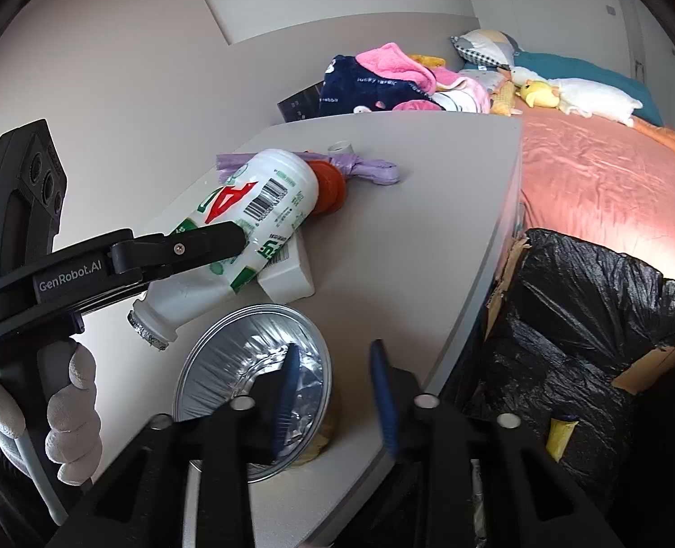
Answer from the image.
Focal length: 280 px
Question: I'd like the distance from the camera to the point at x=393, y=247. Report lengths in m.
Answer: 0.173 m

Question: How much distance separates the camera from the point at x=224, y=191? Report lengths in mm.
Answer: 156 mm

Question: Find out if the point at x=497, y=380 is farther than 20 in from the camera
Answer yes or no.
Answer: no

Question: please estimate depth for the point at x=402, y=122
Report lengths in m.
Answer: 0.308 m

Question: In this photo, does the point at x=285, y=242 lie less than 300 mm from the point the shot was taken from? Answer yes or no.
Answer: yes

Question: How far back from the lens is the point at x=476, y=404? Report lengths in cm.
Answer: 31.9 cm

